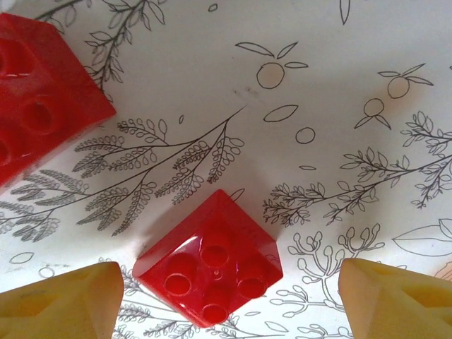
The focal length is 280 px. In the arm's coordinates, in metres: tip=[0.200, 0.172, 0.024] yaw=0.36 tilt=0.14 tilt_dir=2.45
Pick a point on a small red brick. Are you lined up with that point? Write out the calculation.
Small red brick: pixel (208, 265)
Where the gripper would land: (231, 274)
Error right in the image ≈ -0.007 m
Error up in the image ≈ 0.009 m
Image right, in the arm's axes = (cos(yaw), sin(yaw)) = (cos(0.36), sin(0.36)) = (0.936, 0.352)
Image up, in the arm's axes = (-sin(yaw), cos(yaw)) = (-0.352, 0.936)
Move = error right × image right + error up × image up = -0.007 × (0.936, 0.352) + 0.009 × (-0.352, 0.936) = (-0.010, 0.006) m
New position = tip + move = (0.200, 0.172) + (-0.010, 0.006) = (0.190, 0.178) m
Length of the move = √((-0.010)² + 0.006²) = 0.012 m
Lined up (within 0.02 m)? 0.012 < 0.02, so yes
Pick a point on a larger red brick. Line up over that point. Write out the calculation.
Larger red brick: pixel (39, 92)
Where the gripper would land: (231, 274)
Error right in the image ≈ -0.049 m
Error up in the image ≈ 0.060 m
Image right, in the arm's axes = (cos(yaw), sin(yaw)) = (cos(0.36), sin(0.36)) = (0.936, 0.352)
Image up, in the arm's axes = (-sin(yaw), cos(yaw)) = (-0.352, 0.936)
Move = error right × image right + error up × image up = -0.049 × (0.936, 0.352) + 0.060 × (-0.352, 0.936) = (-0.067, 0.039) m
New position = tip + move = (0.200, 0.172) + (-0.067, 0.039) = (0.133, 0.211) m
Length of the move = √((-0.067)² + 0.039²) = 0.078 m
Lined up to begin with (within 0.02 m)? 0.078 ≥ 0.02, so no
